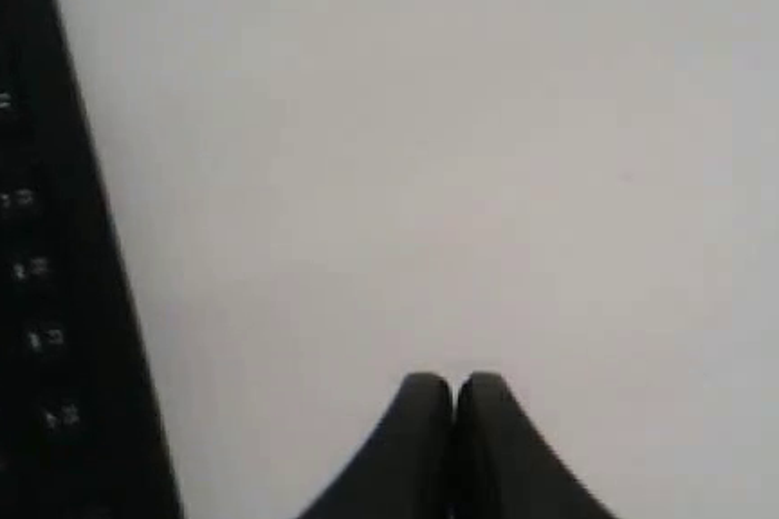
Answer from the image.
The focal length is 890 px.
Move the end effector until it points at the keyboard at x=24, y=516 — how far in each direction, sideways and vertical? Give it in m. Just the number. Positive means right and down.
-0.093, 0.054
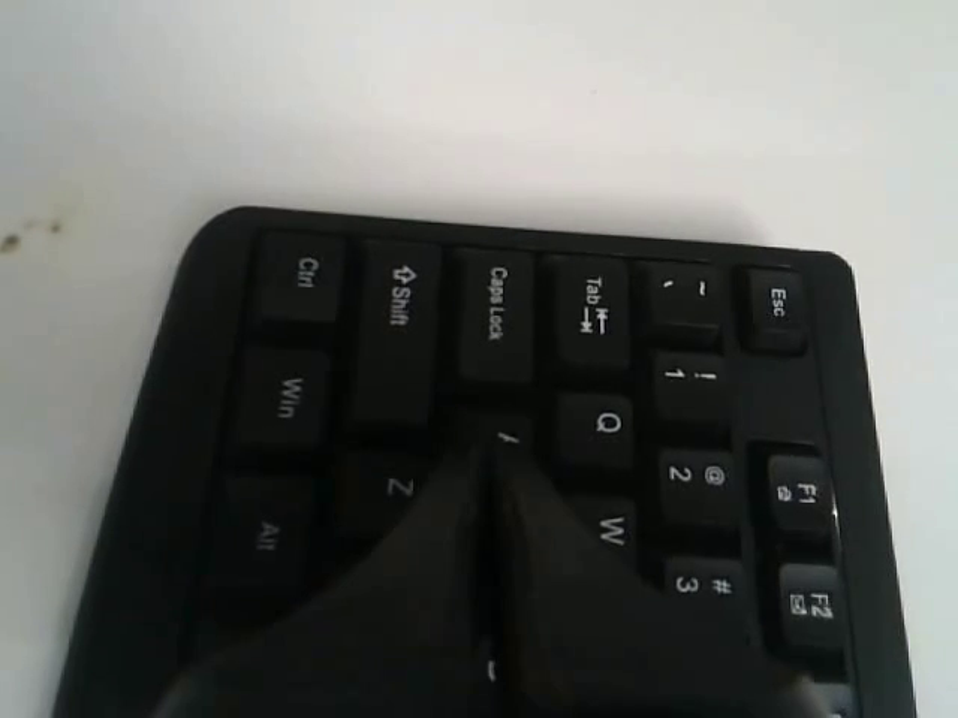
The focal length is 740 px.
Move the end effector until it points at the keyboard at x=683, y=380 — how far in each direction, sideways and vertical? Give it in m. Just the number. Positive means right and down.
0.039, -0.014
